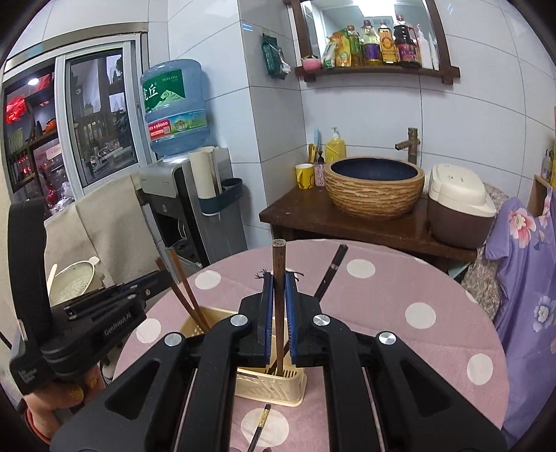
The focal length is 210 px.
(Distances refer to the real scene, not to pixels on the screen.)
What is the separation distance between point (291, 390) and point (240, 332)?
17.9 centimetres

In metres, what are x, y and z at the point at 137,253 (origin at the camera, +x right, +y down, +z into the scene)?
(-0.678, 0.139, 0.862)

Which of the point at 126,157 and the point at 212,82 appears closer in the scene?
the point at 212,82

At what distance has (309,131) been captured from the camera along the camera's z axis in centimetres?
101.9

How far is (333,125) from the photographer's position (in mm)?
935

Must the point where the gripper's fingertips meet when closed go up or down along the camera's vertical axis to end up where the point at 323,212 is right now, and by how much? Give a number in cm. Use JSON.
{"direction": "up", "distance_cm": 8.1}

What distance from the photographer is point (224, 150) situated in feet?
2.708

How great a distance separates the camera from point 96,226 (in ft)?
2.188

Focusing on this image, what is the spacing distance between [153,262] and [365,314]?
0.990 meters

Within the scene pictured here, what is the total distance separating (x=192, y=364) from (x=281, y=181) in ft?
2.940

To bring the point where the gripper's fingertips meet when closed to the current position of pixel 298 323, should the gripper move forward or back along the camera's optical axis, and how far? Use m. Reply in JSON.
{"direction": "back", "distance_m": 0.049}

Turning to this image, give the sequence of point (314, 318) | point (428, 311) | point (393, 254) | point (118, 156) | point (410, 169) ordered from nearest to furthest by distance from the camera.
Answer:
point (314, 318) < point (428, 311) < point (393, 254) < point (410, 169) < point (118, 156)

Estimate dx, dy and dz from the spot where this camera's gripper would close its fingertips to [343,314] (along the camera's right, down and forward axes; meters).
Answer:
(0.123, 0.136, 0.244)

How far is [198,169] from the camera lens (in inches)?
25.78

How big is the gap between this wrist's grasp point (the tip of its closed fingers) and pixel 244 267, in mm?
428

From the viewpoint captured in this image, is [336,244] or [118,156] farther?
[118,156]

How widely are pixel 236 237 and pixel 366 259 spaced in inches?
25.48

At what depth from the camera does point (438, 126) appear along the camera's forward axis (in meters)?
0.662

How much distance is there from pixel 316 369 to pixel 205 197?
61.8 centimetres

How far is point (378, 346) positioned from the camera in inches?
2.41

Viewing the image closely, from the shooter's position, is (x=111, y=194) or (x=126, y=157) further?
(x=126, y=157)

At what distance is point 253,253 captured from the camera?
0.587 metres

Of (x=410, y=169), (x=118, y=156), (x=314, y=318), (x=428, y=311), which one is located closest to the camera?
(x=314, y=318)

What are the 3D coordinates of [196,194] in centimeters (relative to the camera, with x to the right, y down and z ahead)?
(-30.1, -11.1, 74.0)

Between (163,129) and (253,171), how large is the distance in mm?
392

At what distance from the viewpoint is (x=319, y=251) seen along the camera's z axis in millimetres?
561

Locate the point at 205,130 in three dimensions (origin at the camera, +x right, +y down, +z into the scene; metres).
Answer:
(-0.289, -0.372, 0.758)
